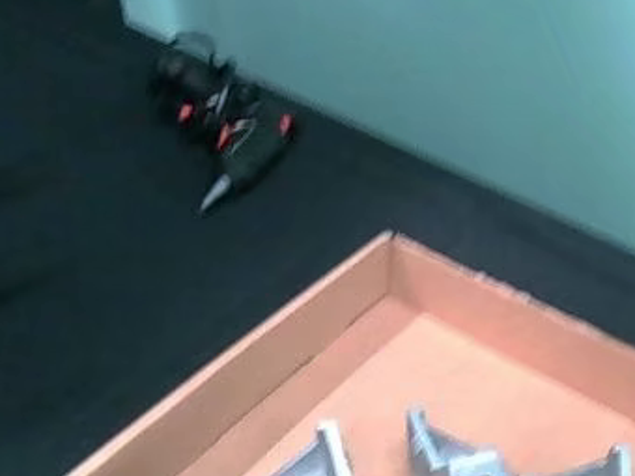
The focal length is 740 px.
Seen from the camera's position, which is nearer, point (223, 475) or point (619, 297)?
point (223, 475)

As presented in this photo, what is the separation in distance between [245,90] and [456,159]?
0.414 meters

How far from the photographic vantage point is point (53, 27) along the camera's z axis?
677 mm

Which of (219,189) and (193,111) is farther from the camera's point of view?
(193,111)

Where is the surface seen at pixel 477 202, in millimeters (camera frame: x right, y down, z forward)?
(106, -23, 482)

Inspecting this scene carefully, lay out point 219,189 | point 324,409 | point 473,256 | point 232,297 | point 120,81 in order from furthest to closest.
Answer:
point 120,81 > point 219,189 > point 473,256 > point 232,297 > point 324,409

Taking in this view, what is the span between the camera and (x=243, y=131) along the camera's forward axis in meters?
0.498

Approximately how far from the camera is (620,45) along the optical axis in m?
0.666

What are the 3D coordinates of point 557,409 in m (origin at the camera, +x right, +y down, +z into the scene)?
(0.116, 0.083, 0.340)

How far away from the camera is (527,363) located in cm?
36.2

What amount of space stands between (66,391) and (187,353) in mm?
57

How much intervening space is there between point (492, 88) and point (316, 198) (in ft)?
1.248

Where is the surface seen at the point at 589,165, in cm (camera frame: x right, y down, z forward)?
(28.1, -7.6, 74.1)

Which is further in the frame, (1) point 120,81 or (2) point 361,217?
(1) point 120,81

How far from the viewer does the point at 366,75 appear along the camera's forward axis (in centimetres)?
90.7

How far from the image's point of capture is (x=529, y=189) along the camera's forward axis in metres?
0.808

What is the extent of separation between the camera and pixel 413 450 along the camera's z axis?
0.289m

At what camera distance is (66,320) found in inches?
15.38

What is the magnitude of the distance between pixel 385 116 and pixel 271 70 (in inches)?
7.73

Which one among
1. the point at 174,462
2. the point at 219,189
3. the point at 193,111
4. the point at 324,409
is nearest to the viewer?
the point at 174,462

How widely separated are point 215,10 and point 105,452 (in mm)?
868

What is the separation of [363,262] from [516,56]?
461 mm

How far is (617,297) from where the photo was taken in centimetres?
40.9
